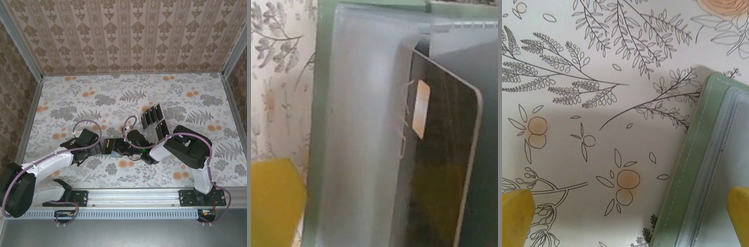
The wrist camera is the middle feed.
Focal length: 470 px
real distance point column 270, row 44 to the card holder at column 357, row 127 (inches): 5.0
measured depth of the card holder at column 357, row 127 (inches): 5.4
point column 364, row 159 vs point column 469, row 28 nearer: point column 469, row 28
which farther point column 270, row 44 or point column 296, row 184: point column 270, row 44
